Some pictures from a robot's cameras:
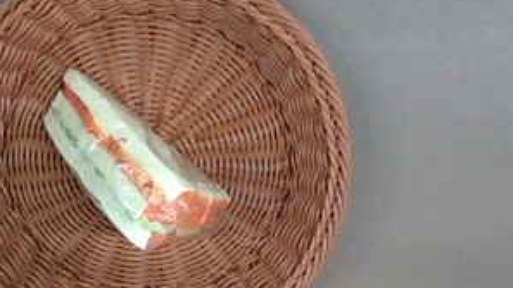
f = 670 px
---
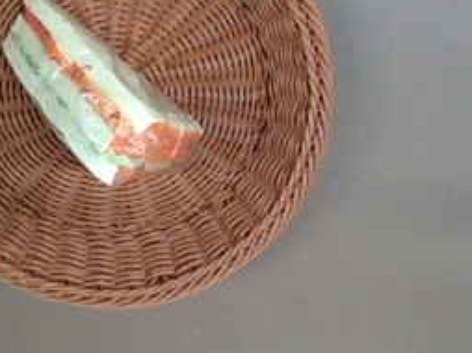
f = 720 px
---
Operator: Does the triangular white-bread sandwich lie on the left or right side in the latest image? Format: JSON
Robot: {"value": "left"}
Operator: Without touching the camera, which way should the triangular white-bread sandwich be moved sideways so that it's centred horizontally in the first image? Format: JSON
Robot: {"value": "right"}
